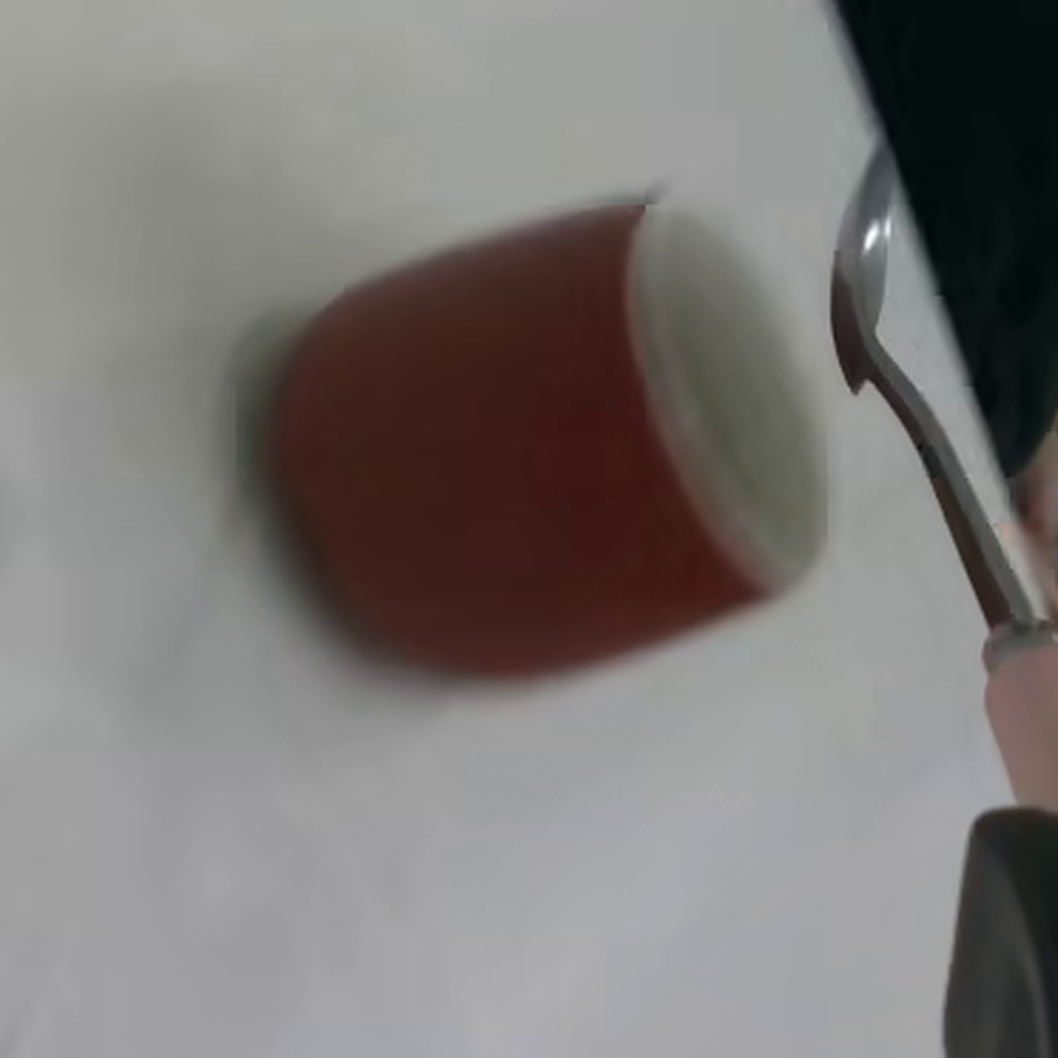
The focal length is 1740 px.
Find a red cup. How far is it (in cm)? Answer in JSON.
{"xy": [550, 445], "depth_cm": 29.7}
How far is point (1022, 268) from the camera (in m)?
1.183
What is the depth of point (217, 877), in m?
0.301
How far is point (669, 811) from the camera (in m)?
0.451
